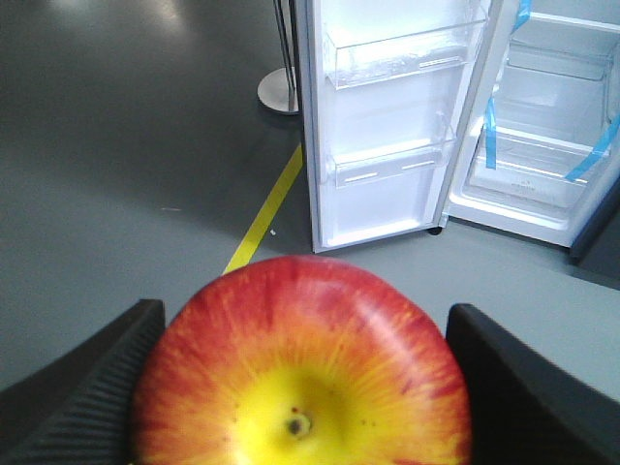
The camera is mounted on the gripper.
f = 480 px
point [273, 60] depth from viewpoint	2.04 m
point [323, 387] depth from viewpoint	0.09 m
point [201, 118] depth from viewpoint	1.84 m
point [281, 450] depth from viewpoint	0.09 m
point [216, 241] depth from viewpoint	1.48 m
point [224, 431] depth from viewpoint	0.09 m
